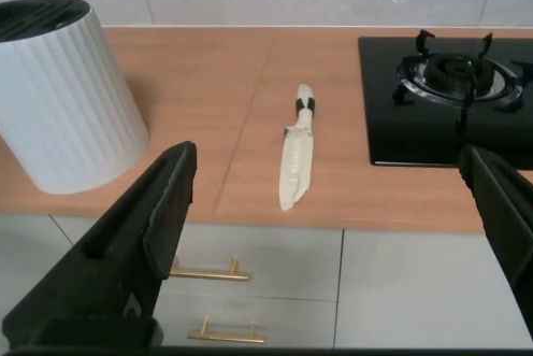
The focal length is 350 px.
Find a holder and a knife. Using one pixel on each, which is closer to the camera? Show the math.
Holder: pixel (55, 91), depth ≈ 36.7 cm
Knife: pixel (297, 161), depth ≈ 47.5 cm
Comparison: 36.7 < 47.5
Closer to the camera: holder
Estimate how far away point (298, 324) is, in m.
0.69
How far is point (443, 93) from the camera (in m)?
0.60
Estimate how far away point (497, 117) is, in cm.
55.3
